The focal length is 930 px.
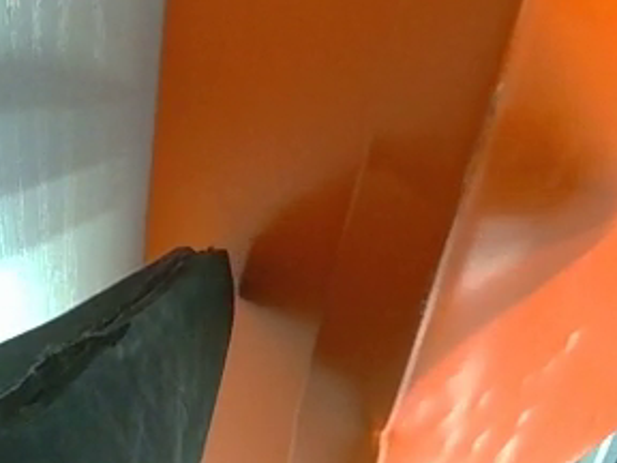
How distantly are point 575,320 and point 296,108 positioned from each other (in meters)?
0.07

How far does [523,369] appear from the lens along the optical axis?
0.16 metres

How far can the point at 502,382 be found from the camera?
0.16 metres

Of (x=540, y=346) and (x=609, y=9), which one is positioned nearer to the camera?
(x=609, y=9)

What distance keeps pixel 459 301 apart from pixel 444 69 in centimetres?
3.5

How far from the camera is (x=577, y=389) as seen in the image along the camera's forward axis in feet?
0.61

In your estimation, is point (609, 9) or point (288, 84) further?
point (288, 84)

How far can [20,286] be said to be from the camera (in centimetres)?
17.0

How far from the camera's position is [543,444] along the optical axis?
189 mm

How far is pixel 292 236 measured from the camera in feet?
0.47

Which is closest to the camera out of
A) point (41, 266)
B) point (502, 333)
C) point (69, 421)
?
point (69, 421)

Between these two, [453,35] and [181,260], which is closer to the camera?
[453,35]

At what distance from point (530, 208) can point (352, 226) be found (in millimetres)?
25

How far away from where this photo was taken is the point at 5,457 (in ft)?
0.28

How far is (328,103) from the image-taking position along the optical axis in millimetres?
127

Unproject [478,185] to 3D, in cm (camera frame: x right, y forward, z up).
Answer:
(2.1, 11.4, 0.6)

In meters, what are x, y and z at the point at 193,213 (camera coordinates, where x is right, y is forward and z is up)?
(-0.019, 0.165, 0.003)

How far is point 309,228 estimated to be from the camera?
5.44 inches

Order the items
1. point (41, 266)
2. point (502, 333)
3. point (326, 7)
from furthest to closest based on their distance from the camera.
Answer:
point (41, 266) → point (502, 333) → point (326, 7)

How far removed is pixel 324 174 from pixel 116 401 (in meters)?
0.04

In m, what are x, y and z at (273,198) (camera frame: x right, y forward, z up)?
(-0.005, 0.143, 0.005)

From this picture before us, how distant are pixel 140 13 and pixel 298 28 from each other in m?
0.04

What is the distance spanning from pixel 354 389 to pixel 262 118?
0.04 m
